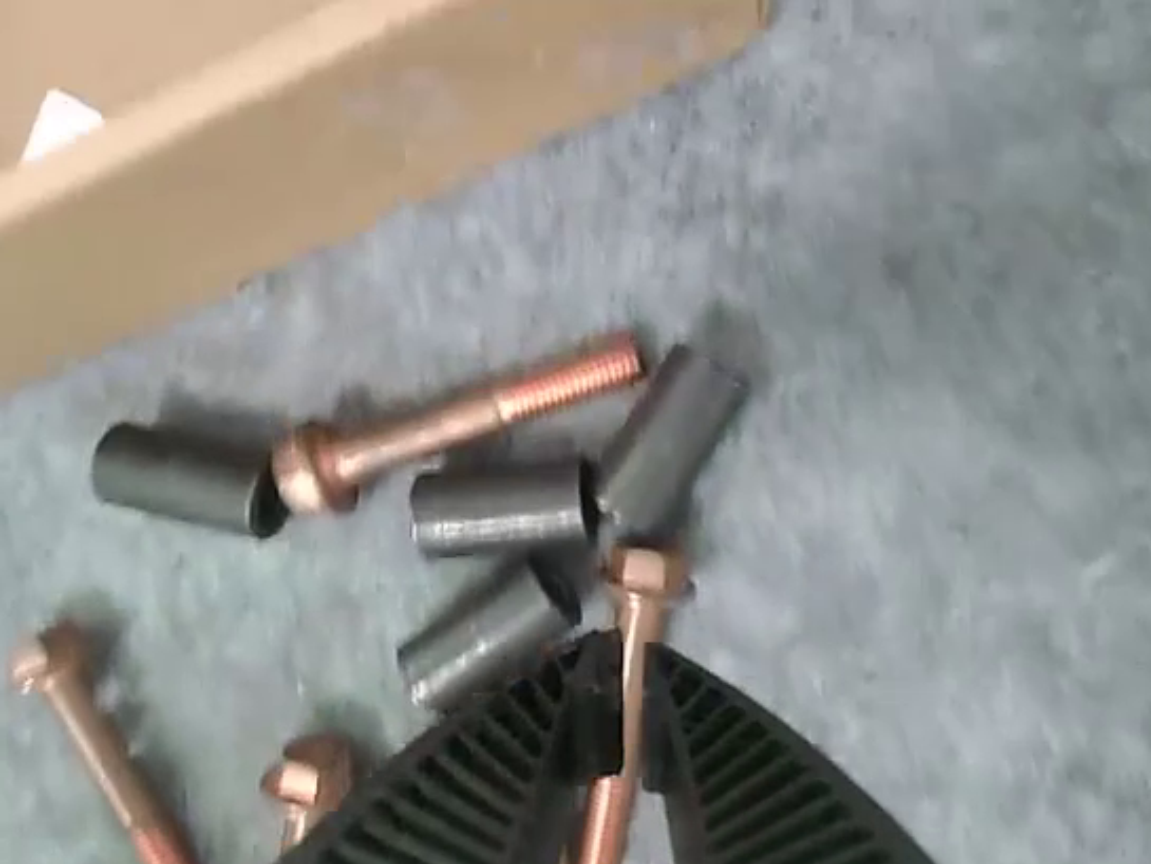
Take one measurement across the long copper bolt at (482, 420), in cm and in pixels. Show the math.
Actual size ≈ 7.4 cm
Edge pixels: (277, 481), (642, 373)
Size in pixels = √((642 − 277)² + (481 − 373)²) = 381 px
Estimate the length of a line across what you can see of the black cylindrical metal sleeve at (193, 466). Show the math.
Actual size ≈ 1.7 cm
Edge pixels: (183, 520), (200, 435)
Size in pixels = √((200 − 183)² + (520 − 435)²) = 87 px
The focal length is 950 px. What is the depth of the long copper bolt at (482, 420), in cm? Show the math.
Depth = focal length × actual size / size in pixels = 950 × 7.4 / 381 = 18.5 cm
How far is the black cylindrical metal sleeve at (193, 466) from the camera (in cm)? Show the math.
Depth = focal length × actual size / size in pixels = 950 × 1.7 / 87 = 18.6 cm
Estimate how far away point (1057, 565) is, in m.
0.192
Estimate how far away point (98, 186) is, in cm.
13.0
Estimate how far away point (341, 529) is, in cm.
20.3
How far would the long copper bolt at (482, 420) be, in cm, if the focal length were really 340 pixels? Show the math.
Depth = focal length × actual size / size in pixels = 340 × 7.4 / 381 = 6.6 cm
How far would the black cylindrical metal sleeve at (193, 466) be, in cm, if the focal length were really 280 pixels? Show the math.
Depth = focal length × actual size / size in pixels = 280 × 1.7 / 87 = 5.5 cm
